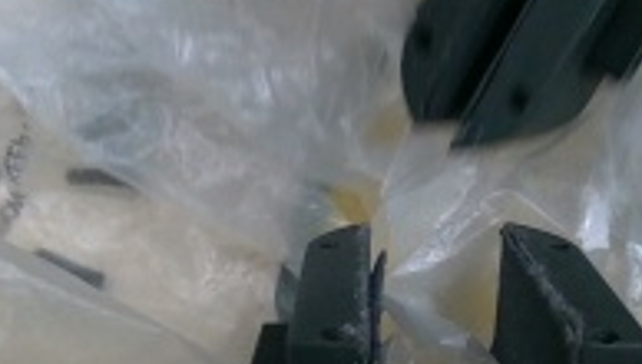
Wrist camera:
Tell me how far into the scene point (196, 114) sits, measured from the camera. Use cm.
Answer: 12.3
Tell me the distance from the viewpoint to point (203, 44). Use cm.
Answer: 13.0
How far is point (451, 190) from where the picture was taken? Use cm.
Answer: 10.9
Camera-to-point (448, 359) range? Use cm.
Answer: 9.6
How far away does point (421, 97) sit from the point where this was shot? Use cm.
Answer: 10.3
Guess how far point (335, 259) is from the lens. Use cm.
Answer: 8.7
